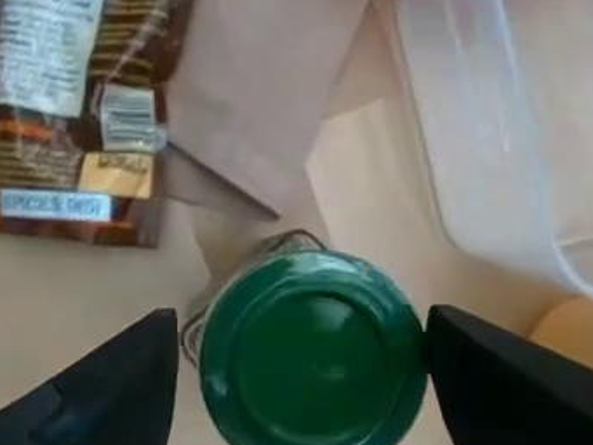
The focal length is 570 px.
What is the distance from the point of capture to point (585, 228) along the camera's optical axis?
22.7cm

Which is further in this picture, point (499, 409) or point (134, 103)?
point (134, 103)

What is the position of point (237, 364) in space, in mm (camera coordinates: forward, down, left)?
(105, 27, 11)

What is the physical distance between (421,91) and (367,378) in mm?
145

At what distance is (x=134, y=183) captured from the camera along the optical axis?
0.631 feet

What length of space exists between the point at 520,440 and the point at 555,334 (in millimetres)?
143

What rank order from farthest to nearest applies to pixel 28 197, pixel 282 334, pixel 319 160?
pixel 319 160 → pixel 28 197 → pixel 282 334

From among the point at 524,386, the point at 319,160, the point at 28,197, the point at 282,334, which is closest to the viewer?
the point at 524,386

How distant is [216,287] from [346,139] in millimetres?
75

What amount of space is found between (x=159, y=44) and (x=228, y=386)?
0.137 m

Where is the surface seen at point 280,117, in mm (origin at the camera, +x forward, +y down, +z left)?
(206, -38, 6)

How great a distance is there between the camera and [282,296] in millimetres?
105

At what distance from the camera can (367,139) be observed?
221 millimetres

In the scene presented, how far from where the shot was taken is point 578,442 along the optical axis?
6.6 cm

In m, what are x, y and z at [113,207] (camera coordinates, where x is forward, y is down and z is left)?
(0.189, -0.005, 0.063)

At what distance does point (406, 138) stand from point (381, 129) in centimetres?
1.0

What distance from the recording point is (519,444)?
78 millimetres

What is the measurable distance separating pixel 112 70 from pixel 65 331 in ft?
0.319

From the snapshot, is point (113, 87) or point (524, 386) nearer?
point (524, 386)

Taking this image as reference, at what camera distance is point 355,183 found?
0.220 meters

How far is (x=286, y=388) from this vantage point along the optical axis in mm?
106

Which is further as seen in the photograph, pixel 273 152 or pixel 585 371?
pixel 273 152

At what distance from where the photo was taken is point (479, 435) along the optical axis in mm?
88
